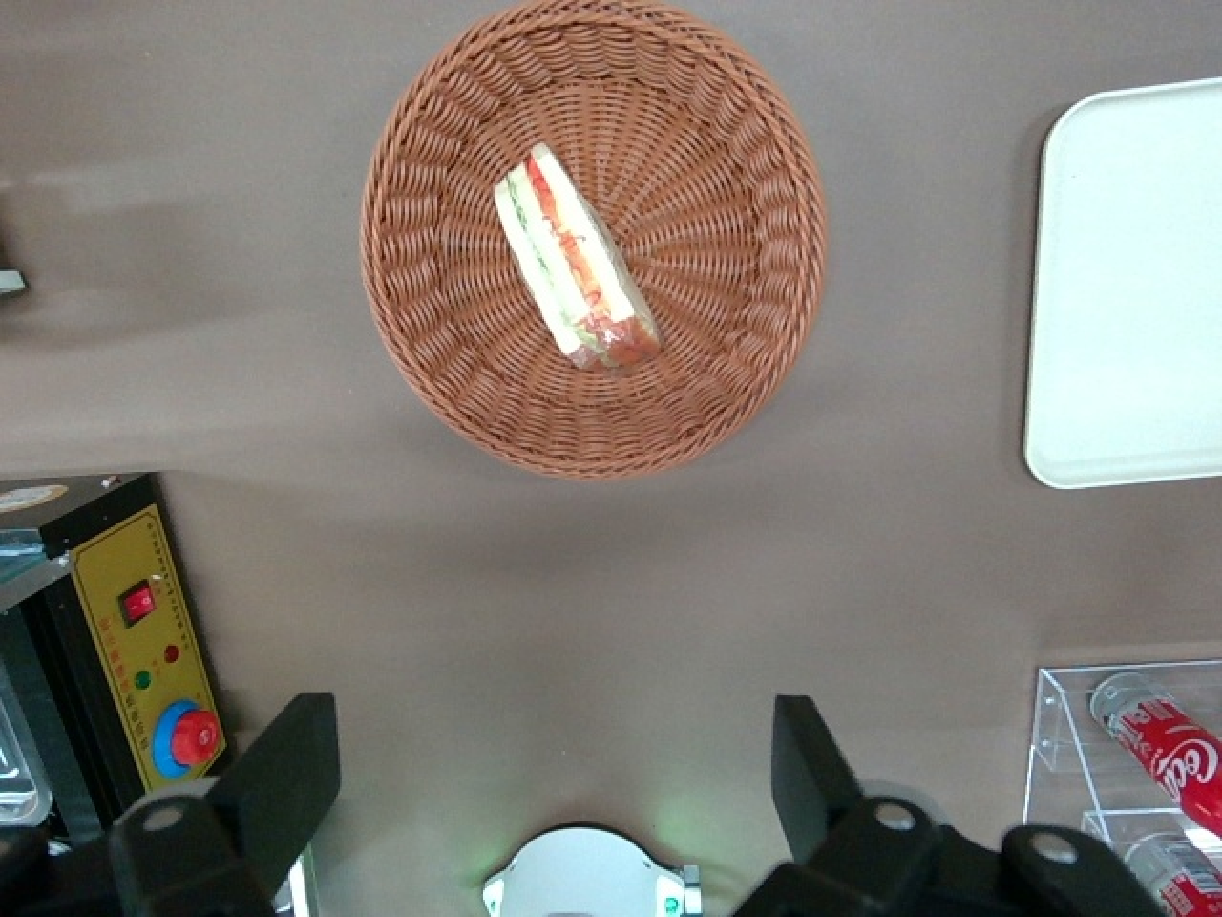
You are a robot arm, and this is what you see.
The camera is 53.5 centimeters above the table.
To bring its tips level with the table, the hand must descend 39.7 centimeters.
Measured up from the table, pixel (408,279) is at 3.5 centimeters.
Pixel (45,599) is 13.2 centimeters above the table.
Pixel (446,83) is 5.2 centimeters above the table.
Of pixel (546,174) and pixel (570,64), pixel (570,64) is lower.
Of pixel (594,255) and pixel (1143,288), pixel (594,255) is higher.
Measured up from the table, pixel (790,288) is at 4.6 centimeters.
